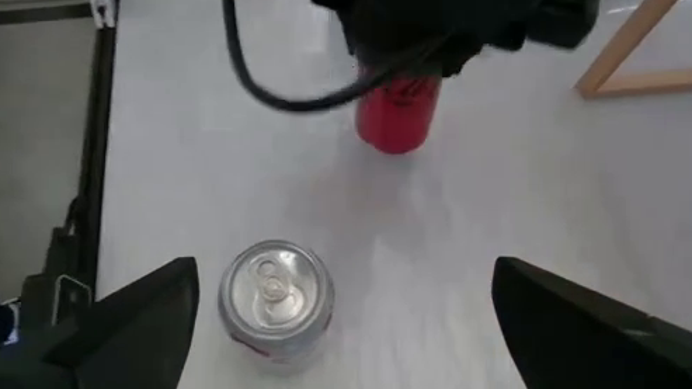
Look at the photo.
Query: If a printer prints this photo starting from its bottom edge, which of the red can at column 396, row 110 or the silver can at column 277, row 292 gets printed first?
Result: the silver can
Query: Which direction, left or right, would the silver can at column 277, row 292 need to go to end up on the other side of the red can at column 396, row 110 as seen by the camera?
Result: right
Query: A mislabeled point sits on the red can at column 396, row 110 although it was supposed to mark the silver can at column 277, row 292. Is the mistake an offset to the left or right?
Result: right
